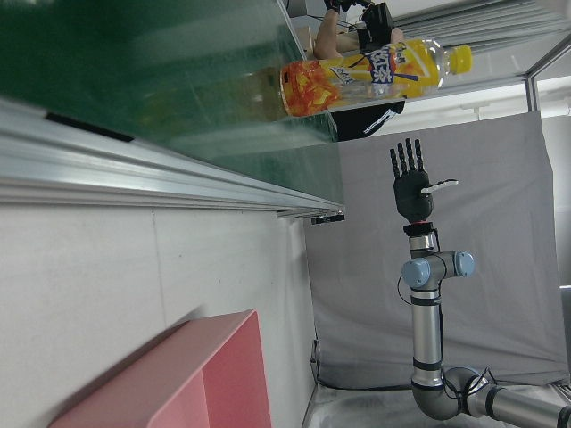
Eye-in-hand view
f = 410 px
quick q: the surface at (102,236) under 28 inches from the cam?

Yes.

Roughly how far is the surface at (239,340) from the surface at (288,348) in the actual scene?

24.4 inches.

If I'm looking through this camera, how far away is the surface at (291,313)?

50.9 inches.

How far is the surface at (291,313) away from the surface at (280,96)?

36.3 inches.

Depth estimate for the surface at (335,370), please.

65.3 inches.

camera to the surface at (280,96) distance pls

19.3 inches.

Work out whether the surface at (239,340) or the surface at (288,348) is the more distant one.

The surface at (288,348).

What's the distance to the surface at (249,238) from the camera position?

37.7 inches.

